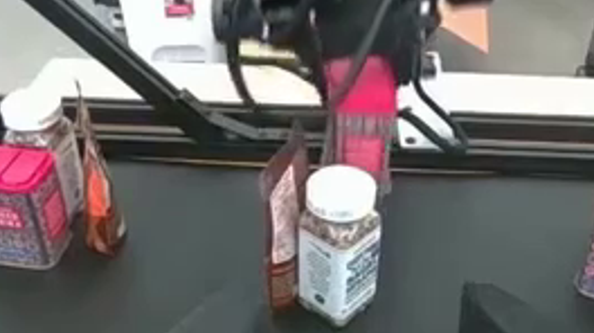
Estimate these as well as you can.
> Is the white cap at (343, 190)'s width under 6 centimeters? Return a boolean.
True
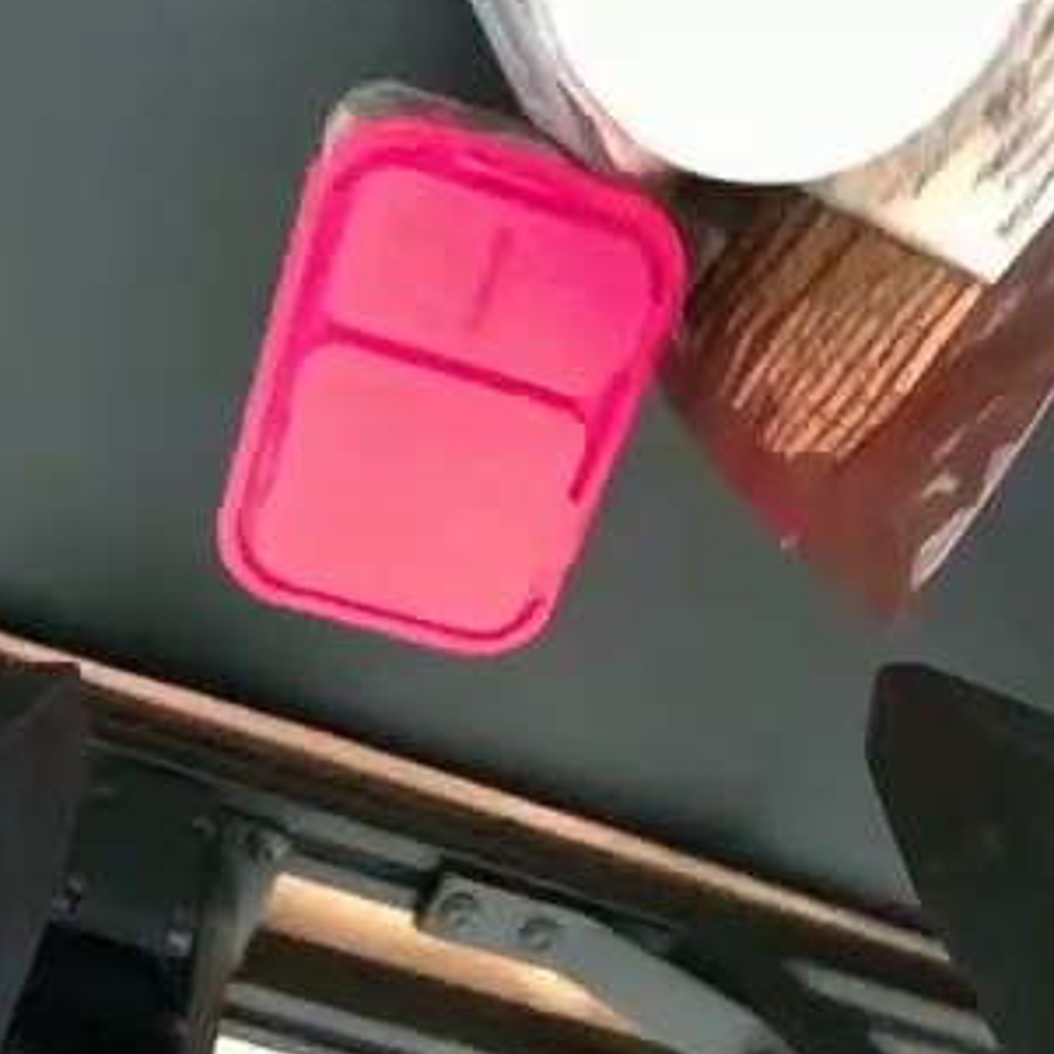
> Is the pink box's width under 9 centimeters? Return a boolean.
True
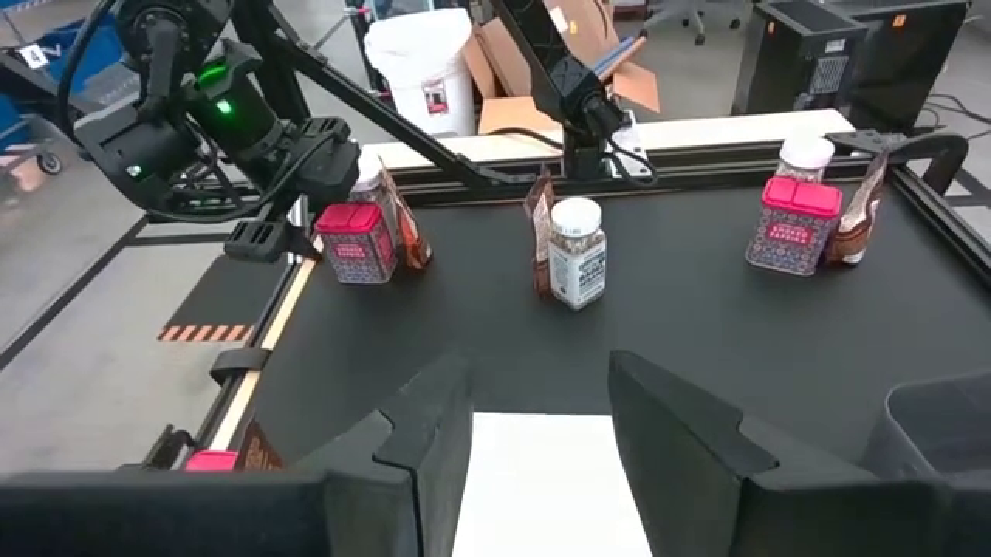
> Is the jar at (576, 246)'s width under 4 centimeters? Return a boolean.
False
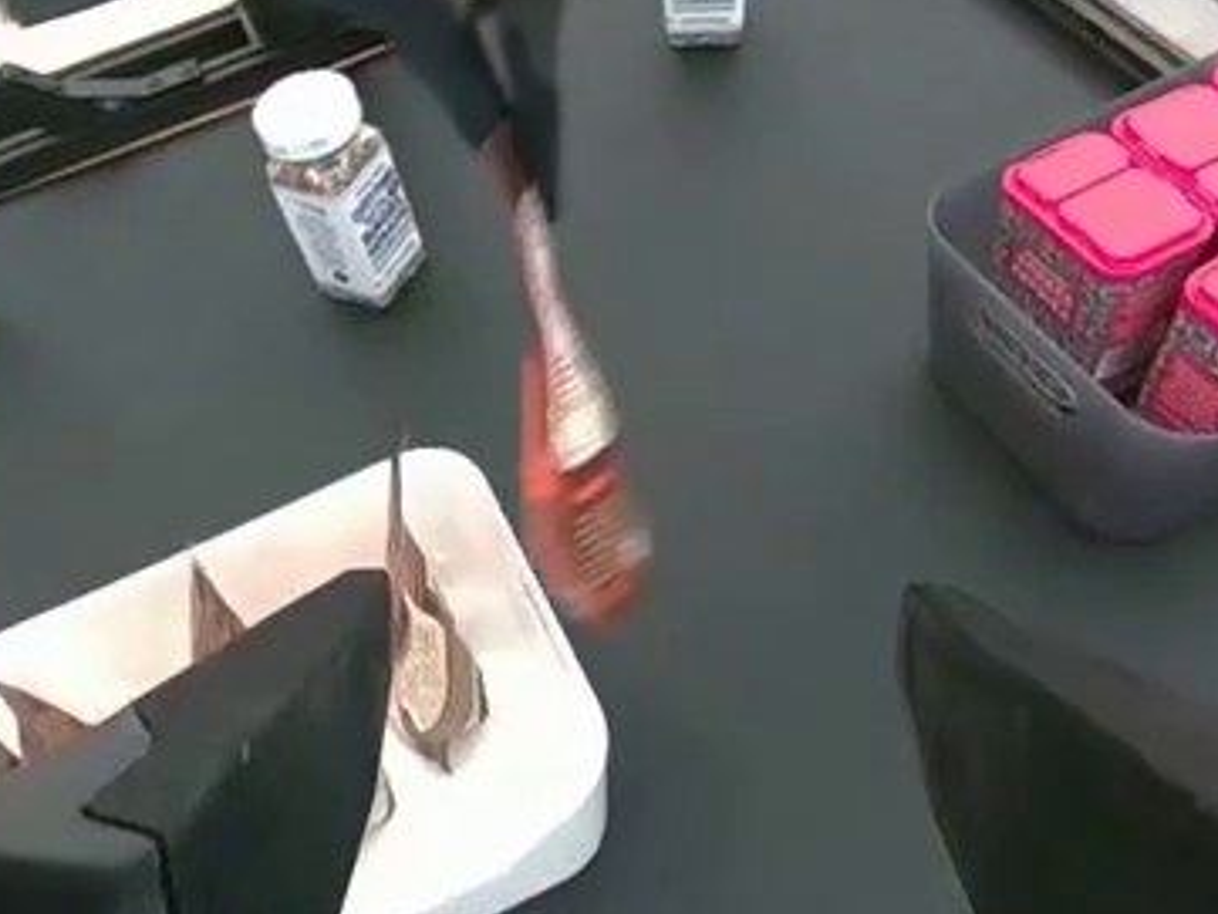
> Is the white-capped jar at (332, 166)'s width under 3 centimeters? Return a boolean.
False
